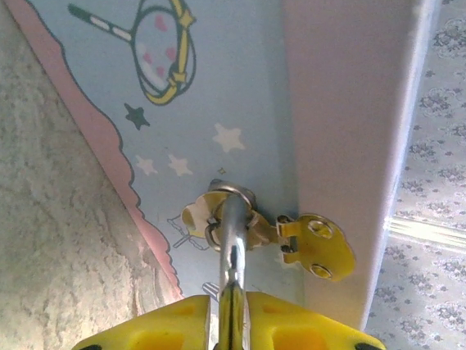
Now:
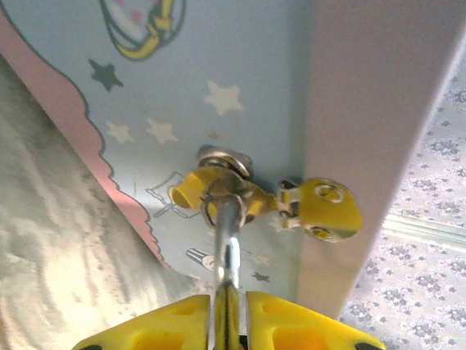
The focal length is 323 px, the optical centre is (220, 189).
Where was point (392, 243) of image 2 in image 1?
[446, 258]
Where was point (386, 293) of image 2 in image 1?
[440, 311]
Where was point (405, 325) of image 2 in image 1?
[463, 346]
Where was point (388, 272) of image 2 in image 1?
[442, 289]
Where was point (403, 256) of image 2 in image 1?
[459, 273]
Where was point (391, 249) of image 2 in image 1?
[446, 265]
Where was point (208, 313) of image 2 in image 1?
moved
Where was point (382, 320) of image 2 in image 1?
[437, 338]
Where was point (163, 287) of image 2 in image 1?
hidden
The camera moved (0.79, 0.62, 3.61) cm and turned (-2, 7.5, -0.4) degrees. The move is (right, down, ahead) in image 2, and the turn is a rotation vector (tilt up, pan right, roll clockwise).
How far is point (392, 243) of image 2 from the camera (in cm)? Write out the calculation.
In image 1: (446, 258)
Lens distortion: small
Without the rotation = (446, 258) rotated by (2, -7.5, 0.4) degrees = (386, 243)
Shift in x = 386 - 392 = -6 px, too small to triangulate
Depth by eye ≈ 80.6 cm
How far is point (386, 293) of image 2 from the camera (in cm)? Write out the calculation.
In image 1: (440, 311)
Lens distortion: small
Without the rotation = (440, 311) rotated by (2, -7.5, 0.4) degrees = (380, 291)
Shift in x = 380 - 386 = -6 px, too small to triangulate
Depth by eye ≈ 73.4 cm
